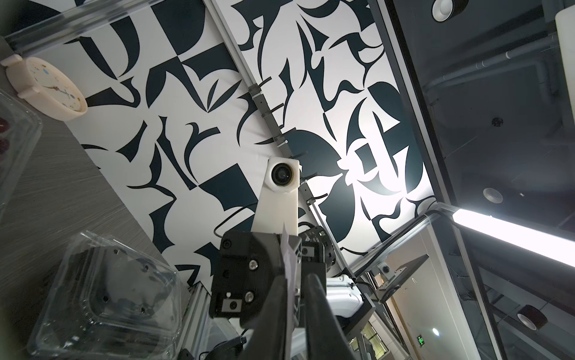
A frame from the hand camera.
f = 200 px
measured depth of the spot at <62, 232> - 0.349m
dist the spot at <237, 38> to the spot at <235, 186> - 0.425m
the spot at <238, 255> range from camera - 0.158m
